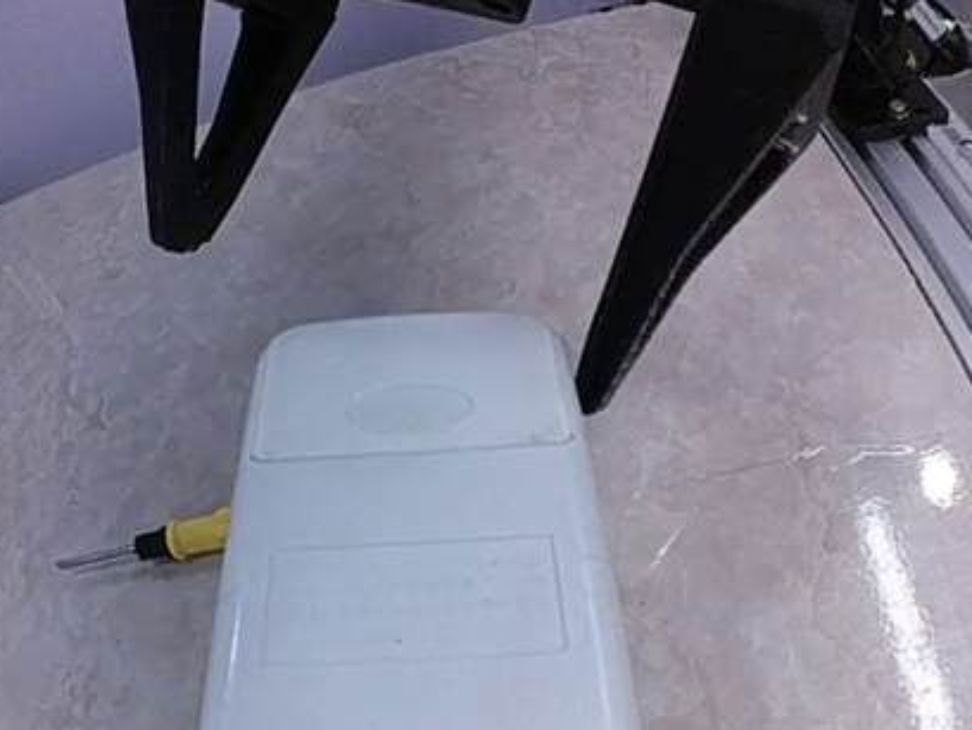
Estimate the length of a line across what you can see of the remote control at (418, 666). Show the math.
Physical span ~ 5.1 cm
Edge pixels: (207, 666), (630, 666)
Apparent span = 630 - 207 = 423 px
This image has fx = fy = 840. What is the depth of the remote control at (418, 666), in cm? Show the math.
Distance from the camera = focal length * physical span / apparent span = 840 * 5.1 / 423 = 10.1 cm
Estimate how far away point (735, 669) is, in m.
0.27
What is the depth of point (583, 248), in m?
0.42
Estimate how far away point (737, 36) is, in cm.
10.3
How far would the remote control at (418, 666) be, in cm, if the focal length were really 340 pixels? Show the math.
Distance from the camera = focal length * physical span / apparent span = 340 * 5.1 / 423 = 4.1 cm
